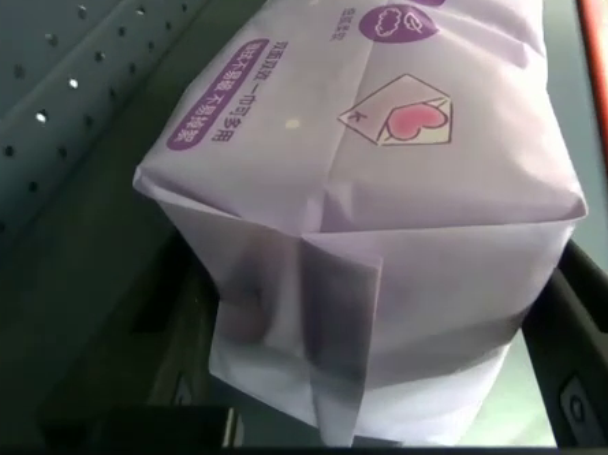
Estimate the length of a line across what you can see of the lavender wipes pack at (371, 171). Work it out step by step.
Actual size ≈ 8.4 cm
Endpoints: (199, 78), (551, 269)
Size in pixels = √((551 − 199)² + (269 − 78)²) = 400 px
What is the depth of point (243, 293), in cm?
9.1
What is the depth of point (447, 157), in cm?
8.1
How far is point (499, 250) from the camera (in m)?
0.075
